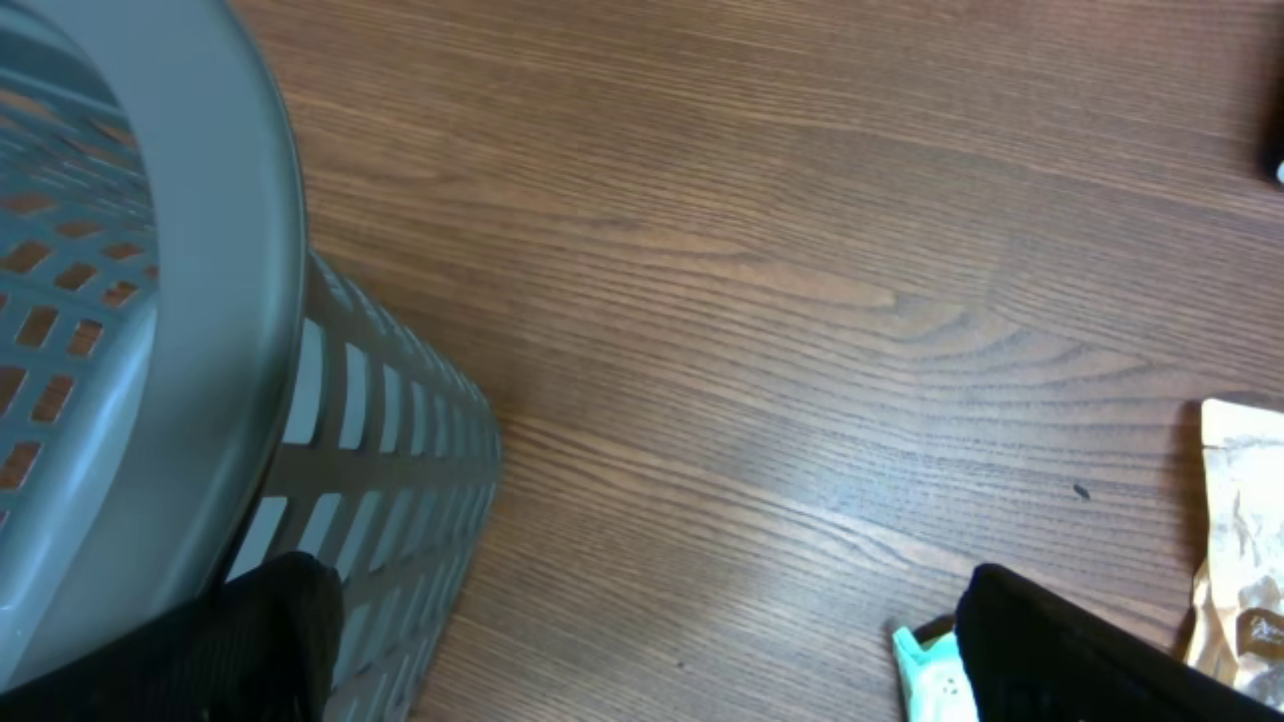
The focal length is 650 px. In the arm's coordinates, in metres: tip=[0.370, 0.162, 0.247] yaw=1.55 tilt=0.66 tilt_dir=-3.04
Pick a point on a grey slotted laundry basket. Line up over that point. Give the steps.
Grey slotted laundry basket: pixel (253, 261)
Going straight down, the gripper lands at: (685, 523)
Gap right in the image ≈ -0.050 m
Gap up in the image ≈ 0.044 m
Image right, in the arm's axes = (cos(yaw), sin(yaw)) = (cos(1.55), sin(1.55)) = (0.021, 1.000)
Image up, in the arm's axes = (-sin(yaw), cos(yaw)) = (-1.000, 0.021)
Move = gap right * image right + gap up * image up = -0.050 * (0.021, 1.000) + 0.044 * (-1.000, 0.021) = (-0.045, -0.049) m
New position = tip + move = (0.370, 0.162) + (-0.045, -0.049) = (0.325, 0.113) m
Length of the move = sqrt((-0.045)^2 + (-0.049)^2) = 0.067 m
Lined up before the move (within 0.02 m)? 0.067 >= 0.02, so no
